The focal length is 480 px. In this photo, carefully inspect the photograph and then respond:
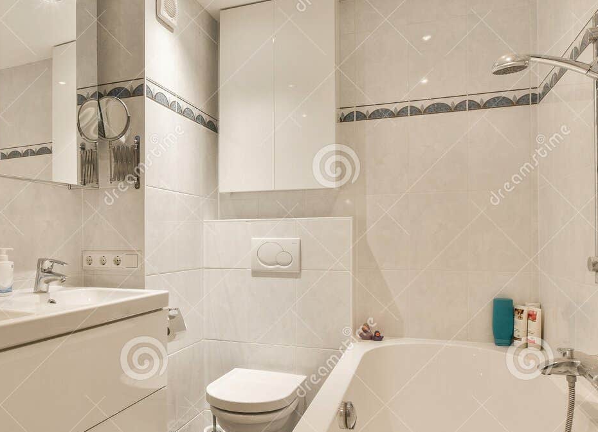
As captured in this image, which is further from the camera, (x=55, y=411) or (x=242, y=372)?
(x=242, y=372)

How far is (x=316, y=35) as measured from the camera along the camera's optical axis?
2.53 m

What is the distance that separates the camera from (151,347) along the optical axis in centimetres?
166

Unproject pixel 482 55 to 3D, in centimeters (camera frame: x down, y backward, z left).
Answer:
(-73, -248, -84)

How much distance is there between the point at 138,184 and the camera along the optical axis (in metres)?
1.95

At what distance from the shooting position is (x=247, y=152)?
254cm

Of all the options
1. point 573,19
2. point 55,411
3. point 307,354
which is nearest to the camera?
point 55,411

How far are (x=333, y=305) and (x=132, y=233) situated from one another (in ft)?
3.34

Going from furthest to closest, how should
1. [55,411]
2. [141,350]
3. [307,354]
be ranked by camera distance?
[307,354] > [141,350] > [55,411]

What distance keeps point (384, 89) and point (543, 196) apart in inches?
35.5

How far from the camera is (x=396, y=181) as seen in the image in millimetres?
2522

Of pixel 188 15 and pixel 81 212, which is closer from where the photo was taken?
pixel 81 212

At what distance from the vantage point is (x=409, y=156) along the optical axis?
2.52 m

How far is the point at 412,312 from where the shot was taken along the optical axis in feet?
7.98

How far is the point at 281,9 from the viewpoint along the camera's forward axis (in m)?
2.57

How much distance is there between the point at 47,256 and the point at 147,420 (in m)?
0.76

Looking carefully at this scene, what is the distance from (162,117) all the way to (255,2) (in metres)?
0.90

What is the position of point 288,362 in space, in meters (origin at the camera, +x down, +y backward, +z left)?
(0.75, -2.36, 0.06)

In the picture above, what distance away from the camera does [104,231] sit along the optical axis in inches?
77.4

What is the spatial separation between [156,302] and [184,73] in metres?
1.18

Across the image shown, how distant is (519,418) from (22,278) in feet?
6.44

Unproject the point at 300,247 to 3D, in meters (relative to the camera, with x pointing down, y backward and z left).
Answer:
(0.17, -2.40, 0.00)

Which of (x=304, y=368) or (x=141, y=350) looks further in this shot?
(x=304, y=368)
